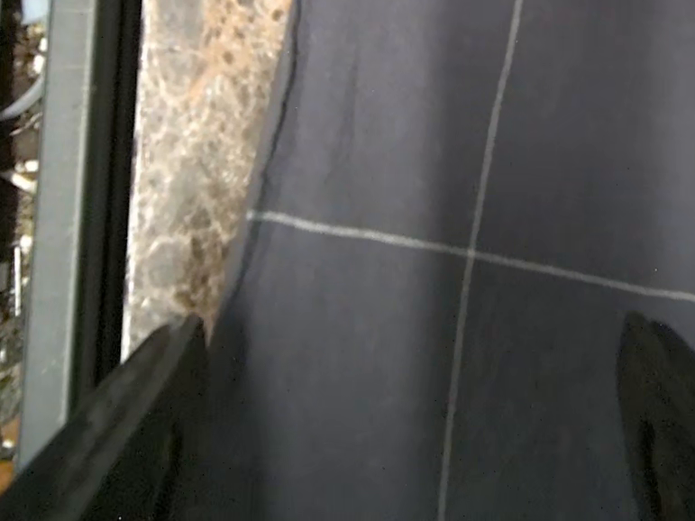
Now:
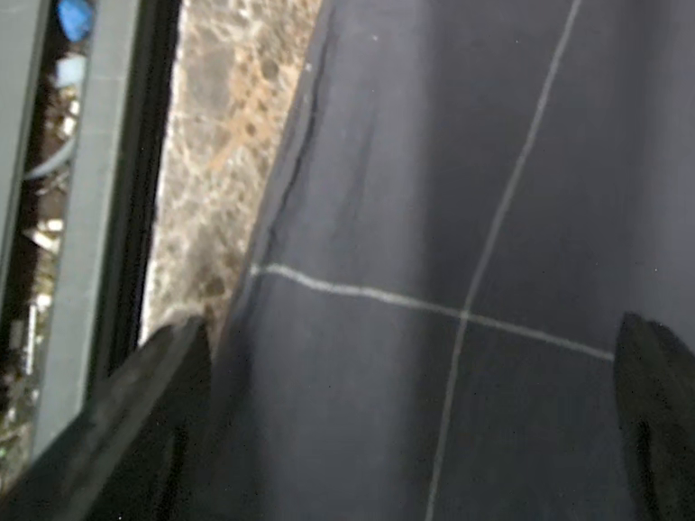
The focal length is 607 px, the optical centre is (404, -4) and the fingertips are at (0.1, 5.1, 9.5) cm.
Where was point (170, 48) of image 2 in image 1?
out of view
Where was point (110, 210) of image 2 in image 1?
[87, 146]
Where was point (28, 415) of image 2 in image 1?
[18, 355]
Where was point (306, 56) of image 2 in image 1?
out of view
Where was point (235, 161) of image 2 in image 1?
[214, 91]
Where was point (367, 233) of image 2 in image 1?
[362, 173]
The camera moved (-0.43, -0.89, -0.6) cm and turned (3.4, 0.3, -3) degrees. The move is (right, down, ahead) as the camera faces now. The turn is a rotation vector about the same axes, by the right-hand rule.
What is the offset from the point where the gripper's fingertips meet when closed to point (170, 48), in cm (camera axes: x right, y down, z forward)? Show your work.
Same point in image 1: out of view, so can't triangulate
Depth ≈ 12.4 cm
Right of the camera = (x − centre x) × depth ÷ focal length = (170 − 404) × 12.4 ÷ 607 = -4.8 cm
Down from the camera = (y − centre y) × depth ÷ focal length = (48 − (-4)) × 12.4 ÷ 607 = 1.1 cm
From the fingertips = (right, down, depth) − fingertips = (-4.8, 1.1, 12.4) − (0.1, 5.1, 9.5) = (-4.9, -4.0, 2.9) cm
Is that point where the fingertips would close? no
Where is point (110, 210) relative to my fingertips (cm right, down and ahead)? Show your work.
Same point in image 1: (87, 146)
Lens distortion: small, but non-square pixels can throw off triangulation
Depth ≈ 11.8 cm
Right of the camera ≈ -5.7 cm
Down from the camera ≈ 3.9 cm
From the fingertips = (right, down, depth) − fingertips = (-5.7, 3.9, 11.8) − (0.1, 5.1, 9.5) = (-5.8, -1.2, 2.3) cm
Is that point where the fingertips would close? no
